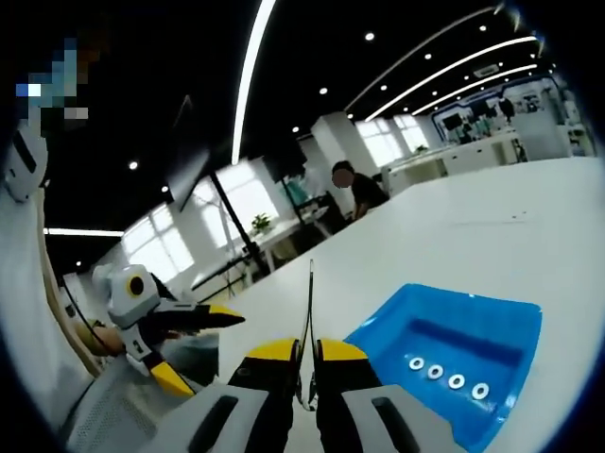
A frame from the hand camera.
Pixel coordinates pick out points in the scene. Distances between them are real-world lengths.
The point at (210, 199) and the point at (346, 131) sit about 325.0 cm from each other.
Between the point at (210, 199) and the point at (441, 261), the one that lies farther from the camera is the point at (210, 199).
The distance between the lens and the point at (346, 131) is 365.0 cm.
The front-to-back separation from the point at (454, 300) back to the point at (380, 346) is 4.2 cm.
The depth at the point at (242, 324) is 43.9 cm.
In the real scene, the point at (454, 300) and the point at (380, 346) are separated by 9.5 cm, point to point.
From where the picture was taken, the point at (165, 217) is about 360.0 cm away.
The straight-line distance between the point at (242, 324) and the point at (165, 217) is 437.3 cm.
